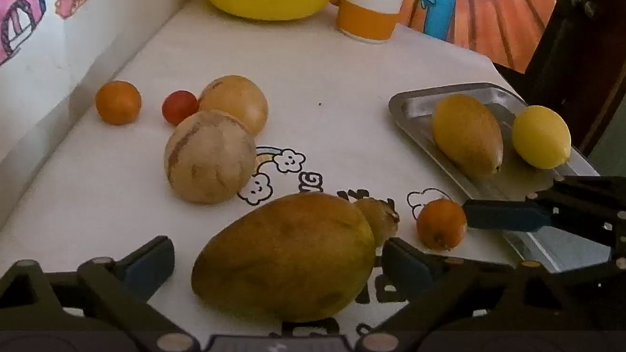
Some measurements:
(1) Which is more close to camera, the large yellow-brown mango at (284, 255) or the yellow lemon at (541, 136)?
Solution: the large yellow-brown mango
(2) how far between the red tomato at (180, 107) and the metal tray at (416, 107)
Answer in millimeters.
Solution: 205 mm
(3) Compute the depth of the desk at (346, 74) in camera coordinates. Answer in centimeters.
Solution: 34.3 cm
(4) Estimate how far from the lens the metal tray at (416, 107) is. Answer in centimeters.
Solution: 30.0 cm
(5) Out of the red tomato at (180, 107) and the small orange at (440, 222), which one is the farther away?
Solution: the red tomato
